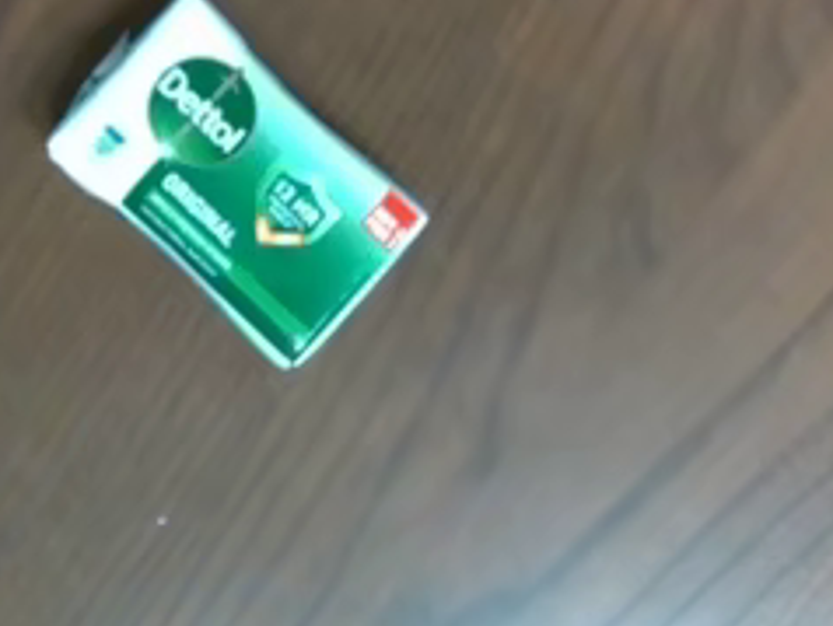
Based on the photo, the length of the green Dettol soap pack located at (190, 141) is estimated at 89 millimeters.
